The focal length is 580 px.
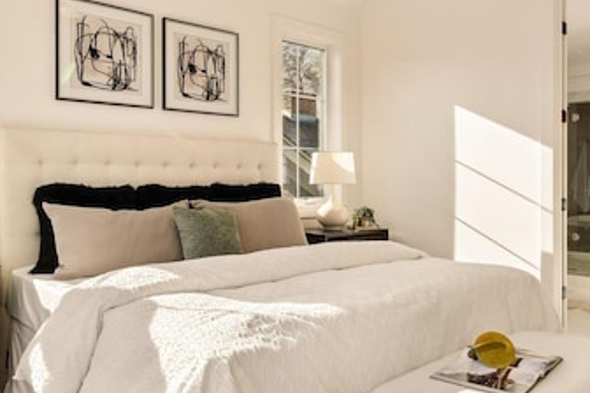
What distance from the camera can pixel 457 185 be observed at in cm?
427

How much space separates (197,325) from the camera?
1.62m

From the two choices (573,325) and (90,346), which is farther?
(573,325)

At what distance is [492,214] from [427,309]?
2.29 m

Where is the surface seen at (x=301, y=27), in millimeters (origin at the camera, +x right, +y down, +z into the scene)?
(47, -1291, 4480)

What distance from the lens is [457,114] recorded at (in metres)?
4.26

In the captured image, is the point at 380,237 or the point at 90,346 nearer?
the point at 90,346

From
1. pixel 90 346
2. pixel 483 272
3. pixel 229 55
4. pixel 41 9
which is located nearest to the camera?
pixel 90 346

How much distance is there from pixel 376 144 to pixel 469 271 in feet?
8.21

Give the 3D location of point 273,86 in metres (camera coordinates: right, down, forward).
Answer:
(-0.16, -0.80, 4.26)

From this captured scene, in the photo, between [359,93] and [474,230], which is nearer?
[474,230]

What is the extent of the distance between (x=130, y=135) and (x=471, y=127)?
235cm

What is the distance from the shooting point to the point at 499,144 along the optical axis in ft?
13.2

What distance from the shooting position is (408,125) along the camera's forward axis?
459 cm

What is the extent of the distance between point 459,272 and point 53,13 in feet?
8.22

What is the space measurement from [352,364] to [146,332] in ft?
1.99

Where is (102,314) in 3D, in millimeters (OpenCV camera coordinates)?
(-626, 387, 1878)

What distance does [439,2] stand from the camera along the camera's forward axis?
4.38 metres

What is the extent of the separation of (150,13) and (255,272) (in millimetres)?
2068

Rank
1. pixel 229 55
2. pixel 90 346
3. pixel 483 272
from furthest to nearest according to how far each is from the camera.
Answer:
pixel 229 55, pixel 483 272, pixel 90 346

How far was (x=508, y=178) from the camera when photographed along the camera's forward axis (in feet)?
13.0

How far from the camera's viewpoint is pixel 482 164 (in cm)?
411

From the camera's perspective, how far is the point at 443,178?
4.36 m
